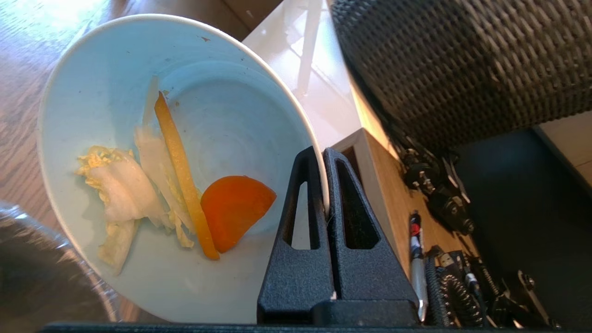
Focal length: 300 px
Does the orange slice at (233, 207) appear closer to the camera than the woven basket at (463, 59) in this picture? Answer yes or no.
yes
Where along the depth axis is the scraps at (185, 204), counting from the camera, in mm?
162 millimeters
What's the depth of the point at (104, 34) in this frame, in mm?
108 millimeters
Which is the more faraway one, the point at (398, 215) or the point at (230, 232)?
the point at (398, 215)
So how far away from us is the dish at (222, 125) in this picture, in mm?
158 millimeters
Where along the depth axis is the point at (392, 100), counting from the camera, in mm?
420 millimeters
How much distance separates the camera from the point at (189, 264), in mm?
164 millimeters
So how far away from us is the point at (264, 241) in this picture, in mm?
167 millimeters
